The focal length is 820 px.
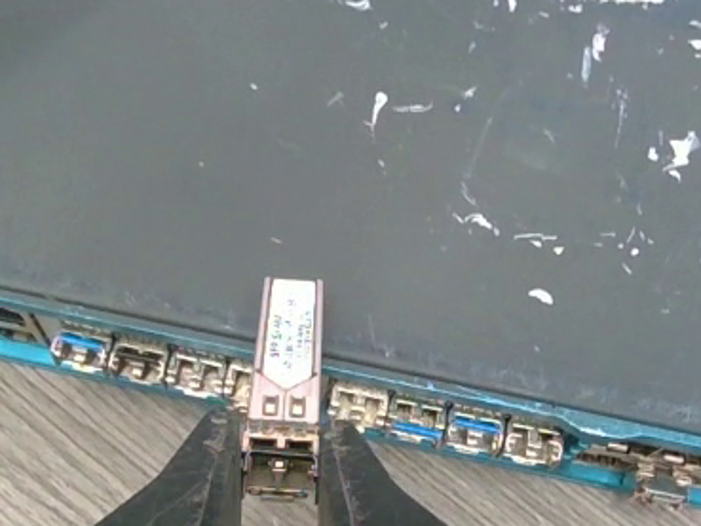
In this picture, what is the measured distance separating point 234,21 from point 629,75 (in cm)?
11.0

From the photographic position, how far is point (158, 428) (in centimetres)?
21.8

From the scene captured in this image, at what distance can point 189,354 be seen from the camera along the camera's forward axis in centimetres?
19.5

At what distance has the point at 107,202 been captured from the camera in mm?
200

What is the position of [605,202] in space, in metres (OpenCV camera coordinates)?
(0.064, -0.015, 0.216)

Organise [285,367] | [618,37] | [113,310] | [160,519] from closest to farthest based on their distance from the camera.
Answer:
[160,519]
[285,367]
[113,310]
[618,37]

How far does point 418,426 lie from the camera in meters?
0.193

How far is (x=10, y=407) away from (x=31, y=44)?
0.098 m

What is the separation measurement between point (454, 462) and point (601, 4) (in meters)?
0.138

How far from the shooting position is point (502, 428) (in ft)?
0.644

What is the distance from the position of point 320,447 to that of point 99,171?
0.352 feet

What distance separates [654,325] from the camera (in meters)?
0.201

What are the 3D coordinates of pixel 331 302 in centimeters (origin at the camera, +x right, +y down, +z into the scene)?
(-0.5, 1.0, 19.4)

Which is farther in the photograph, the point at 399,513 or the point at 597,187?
the point at 597,187

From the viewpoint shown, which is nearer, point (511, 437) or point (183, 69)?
point (511, 437)

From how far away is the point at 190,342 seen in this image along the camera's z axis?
18.8 cm

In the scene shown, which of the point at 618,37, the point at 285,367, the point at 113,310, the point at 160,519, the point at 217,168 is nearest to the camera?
the point at 160,519

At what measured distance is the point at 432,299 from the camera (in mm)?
198

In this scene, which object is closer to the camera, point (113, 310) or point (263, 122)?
point (113, 310)

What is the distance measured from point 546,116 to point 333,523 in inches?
6.20

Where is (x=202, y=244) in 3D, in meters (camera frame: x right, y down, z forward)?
(-0.036, -0.004, 0.198)

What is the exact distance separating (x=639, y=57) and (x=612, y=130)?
2.8 cm

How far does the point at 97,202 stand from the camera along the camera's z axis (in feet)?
0.655
